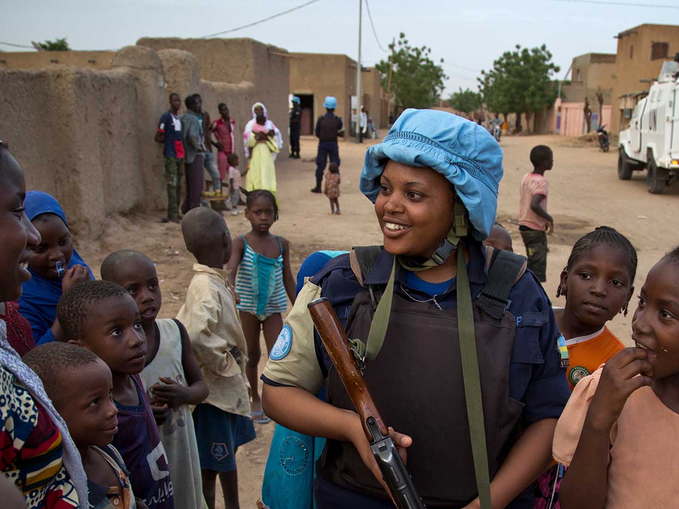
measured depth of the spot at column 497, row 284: 5.6 ft
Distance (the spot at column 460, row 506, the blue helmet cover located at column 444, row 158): 2.3 ft
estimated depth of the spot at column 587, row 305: 7.7 ft
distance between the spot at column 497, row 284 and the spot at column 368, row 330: 0.9 ft
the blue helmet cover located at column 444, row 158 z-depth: 5.3 ft
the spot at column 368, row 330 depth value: 5.5 ft
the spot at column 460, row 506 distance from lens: 5.6 ft
